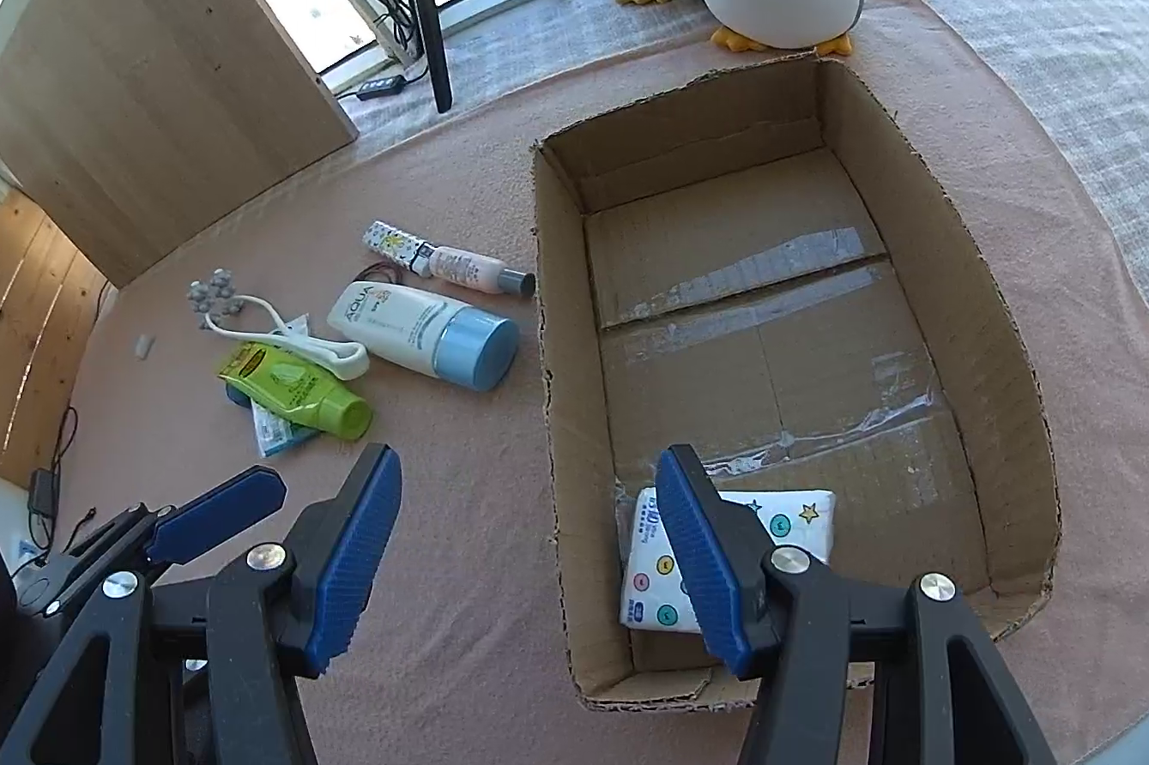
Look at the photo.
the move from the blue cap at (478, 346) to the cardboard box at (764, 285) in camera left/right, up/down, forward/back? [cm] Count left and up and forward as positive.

[-14.0, 3.1, -3.0]

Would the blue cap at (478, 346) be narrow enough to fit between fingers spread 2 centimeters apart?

nope

